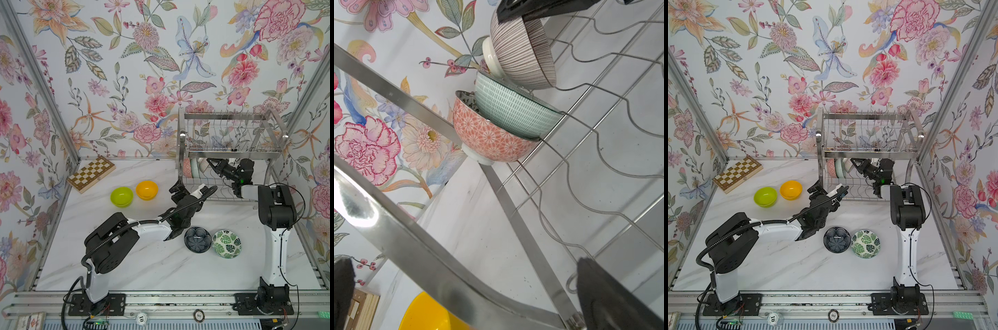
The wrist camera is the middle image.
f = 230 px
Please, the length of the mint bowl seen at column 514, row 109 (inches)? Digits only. 3.8
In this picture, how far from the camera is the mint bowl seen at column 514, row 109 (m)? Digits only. 0.236
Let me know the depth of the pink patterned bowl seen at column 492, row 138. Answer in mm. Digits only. 242
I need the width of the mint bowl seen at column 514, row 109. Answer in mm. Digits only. 44
